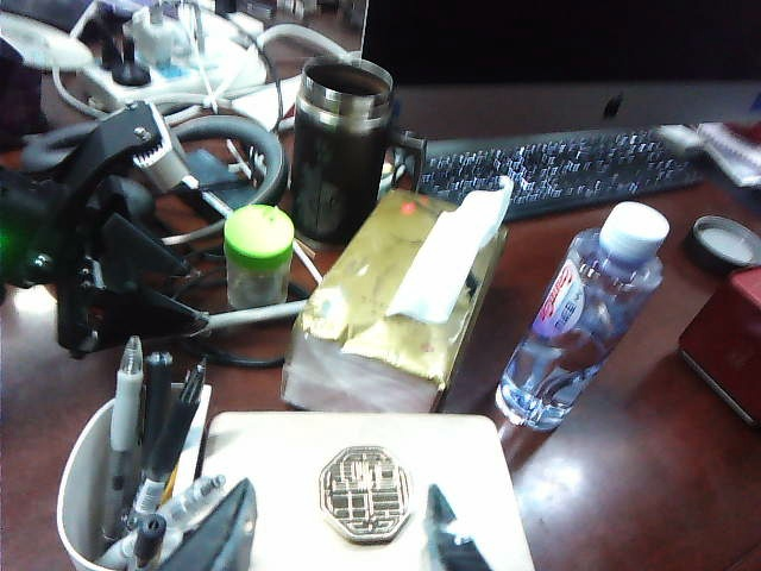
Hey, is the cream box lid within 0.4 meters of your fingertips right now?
yes
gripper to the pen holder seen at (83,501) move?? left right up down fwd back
0.127 meters to the left, 0.126 meters down, 0.089 meters forward
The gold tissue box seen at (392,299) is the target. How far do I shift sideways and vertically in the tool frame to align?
0.008 meters to the right, 0.109 meters down
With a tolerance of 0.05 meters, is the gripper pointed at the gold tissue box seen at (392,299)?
no
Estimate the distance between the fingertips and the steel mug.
0.380 meters
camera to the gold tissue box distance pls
0.349 meters
